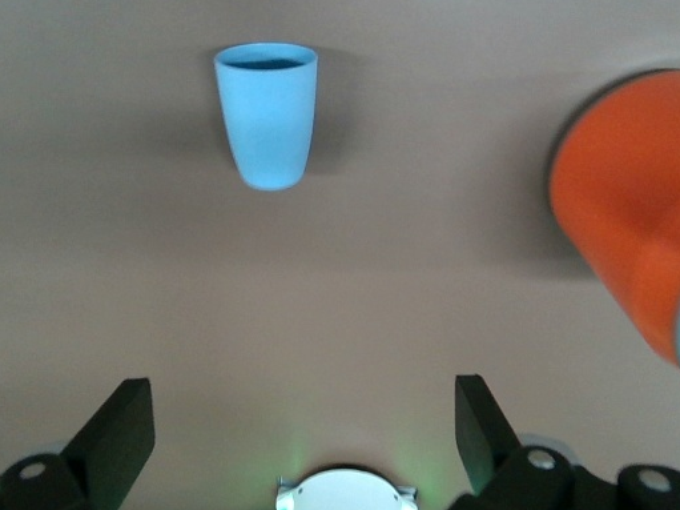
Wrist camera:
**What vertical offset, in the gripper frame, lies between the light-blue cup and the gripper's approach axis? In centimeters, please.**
up 11.9

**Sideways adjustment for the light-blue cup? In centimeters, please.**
left 4.0

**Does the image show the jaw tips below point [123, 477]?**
no

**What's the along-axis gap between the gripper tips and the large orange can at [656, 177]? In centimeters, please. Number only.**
16.9

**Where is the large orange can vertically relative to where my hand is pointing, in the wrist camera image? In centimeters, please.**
up 5.2

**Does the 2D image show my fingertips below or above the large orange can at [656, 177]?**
below

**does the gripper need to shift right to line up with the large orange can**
yes

